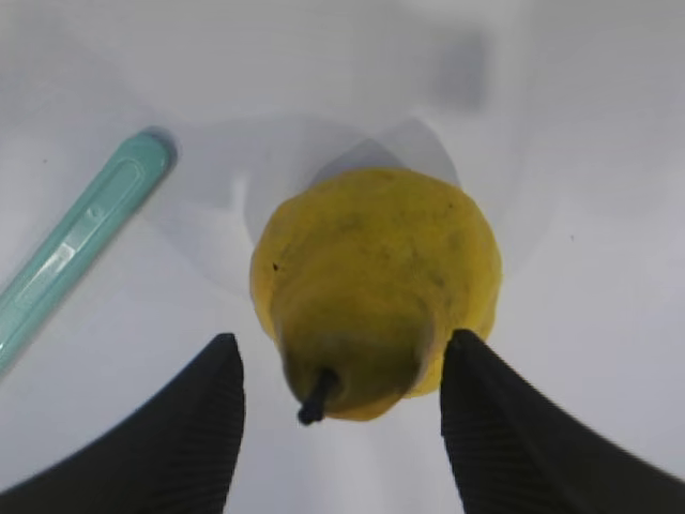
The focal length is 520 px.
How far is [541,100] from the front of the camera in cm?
17.9

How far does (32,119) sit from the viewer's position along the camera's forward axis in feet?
0.56

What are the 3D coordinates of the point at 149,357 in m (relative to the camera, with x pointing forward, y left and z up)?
(0.199, 0.074, -0.045)

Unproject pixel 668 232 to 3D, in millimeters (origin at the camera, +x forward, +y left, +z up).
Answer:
(197, -121, 1)

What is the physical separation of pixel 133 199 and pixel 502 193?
12.7cm

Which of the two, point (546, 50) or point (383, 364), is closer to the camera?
point (383, 364)

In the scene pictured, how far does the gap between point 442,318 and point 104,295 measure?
125mm

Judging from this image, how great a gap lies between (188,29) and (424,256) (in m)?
0.10

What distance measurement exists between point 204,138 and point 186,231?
3.4 cm

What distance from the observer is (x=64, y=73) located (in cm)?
16.7

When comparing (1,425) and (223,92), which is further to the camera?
(1,425)

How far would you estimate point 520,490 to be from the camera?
7.4cm

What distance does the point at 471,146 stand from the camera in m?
0.18

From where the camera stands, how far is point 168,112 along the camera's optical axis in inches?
6.80

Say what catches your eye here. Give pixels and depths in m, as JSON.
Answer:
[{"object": "pear", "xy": [375, 278], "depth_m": 0.123}]

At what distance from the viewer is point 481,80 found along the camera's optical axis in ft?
0.58

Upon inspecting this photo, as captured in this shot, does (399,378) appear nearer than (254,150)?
Yes

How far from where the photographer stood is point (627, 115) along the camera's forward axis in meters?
0.18
